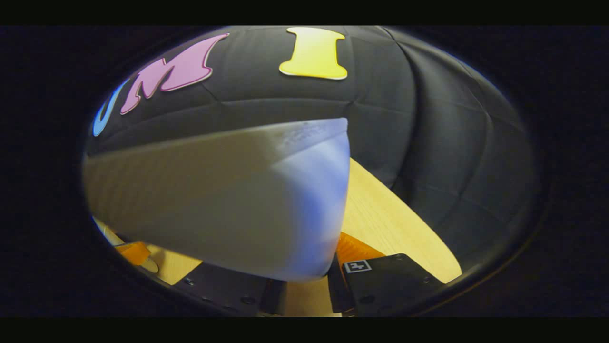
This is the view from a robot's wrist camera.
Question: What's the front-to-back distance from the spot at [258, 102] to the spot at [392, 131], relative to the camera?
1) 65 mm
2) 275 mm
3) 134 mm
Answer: 3

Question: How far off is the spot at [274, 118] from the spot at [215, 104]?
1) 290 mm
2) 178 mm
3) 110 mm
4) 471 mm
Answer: 2

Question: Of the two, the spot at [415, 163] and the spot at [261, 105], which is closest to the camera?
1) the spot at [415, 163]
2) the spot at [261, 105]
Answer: 2

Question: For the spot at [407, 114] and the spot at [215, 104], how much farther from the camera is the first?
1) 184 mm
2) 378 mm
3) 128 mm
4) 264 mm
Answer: 3

